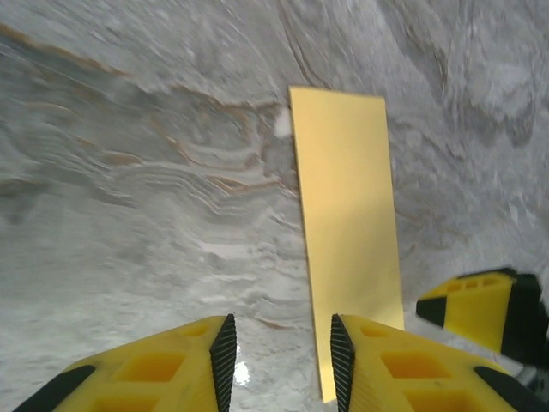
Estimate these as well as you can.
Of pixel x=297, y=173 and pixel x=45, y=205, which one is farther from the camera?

Looks like pixel x=297, y=173.

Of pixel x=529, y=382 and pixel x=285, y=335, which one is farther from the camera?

Looks like pixel x=529, y=382.

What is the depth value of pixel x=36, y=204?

Around 12.1cm.

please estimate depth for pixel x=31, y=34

I'd say 12.1cm.

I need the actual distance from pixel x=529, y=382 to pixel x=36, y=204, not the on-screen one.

Approximately 54.5cm.

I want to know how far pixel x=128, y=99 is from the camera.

About 14.1cm from the camera.

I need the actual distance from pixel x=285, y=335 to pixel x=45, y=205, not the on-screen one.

That's roughly 13.5cm.

